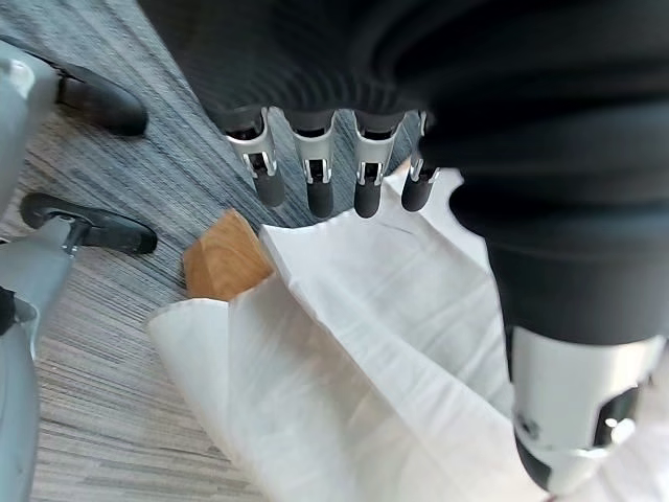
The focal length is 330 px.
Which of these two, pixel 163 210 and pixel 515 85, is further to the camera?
pixel 163 210

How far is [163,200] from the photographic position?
0.59 metres

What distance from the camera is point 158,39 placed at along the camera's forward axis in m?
0.49

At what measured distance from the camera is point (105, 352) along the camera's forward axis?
65.4 centimetres

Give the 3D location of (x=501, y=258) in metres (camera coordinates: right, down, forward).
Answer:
(0.031, -0.002, 0.064)

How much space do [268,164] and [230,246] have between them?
17.46 inches

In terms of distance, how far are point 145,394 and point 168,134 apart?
0.57 meters

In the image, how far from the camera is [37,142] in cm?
47.4

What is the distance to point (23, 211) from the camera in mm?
490

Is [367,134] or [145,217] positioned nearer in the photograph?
[367,134]

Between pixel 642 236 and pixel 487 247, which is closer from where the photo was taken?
pixel 642 236

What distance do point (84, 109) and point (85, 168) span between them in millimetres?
99

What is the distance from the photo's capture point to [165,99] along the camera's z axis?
0.53 metres

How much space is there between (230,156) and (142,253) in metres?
0.24

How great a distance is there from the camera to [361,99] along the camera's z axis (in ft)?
0.23

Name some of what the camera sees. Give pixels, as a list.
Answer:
- sheet (355, 344)
- wooden bed leg (225, 257)

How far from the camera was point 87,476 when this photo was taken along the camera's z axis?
2.501 ft

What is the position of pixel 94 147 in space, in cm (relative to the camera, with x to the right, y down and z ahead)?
(-38.5, -19.0, 51.1)
